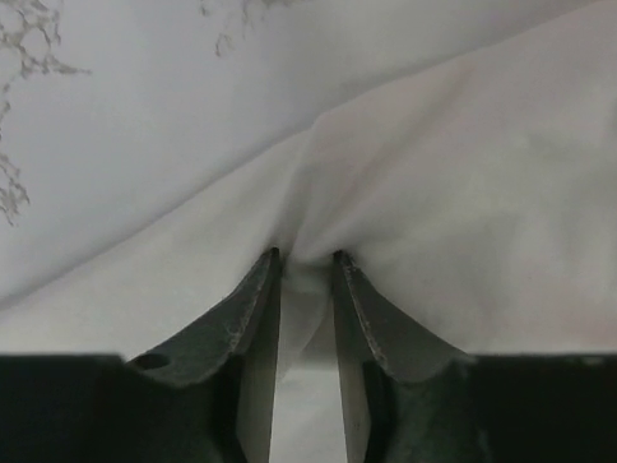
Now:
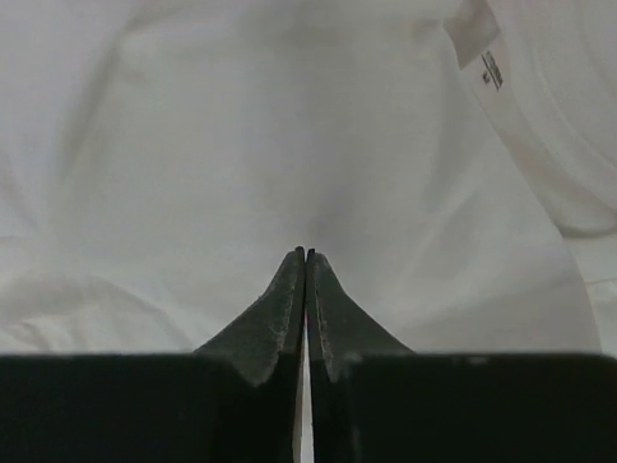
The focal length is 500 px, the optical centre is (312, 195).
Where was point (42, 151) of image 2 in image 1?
hidden
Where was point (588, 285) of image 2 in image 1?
out of view
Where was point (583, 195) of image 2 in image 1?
out of view
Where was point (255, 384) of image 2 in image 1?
on the gripper
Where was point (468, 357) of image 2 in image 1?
on the gripper
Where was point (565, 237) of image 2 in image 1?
out of view
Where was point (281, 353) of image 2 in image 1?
on the gripper
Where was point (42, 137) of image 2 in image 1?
hidden
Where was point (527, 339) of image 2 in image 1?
out of view
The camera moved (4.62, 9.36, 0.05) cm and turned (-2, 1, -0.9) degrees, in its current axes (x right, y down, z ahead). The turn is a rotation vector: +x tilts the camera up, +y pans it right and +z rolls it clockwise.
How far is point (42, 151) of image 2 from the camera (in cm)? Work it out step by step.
In image 1: hidden, so can't triangulate
Estimated depth ≈ 17.1 cm
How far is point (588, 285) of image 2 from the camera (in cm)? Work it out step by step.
In image 1: out of view, so can't triangulate
Estimated depth ≈ 16.5 cm
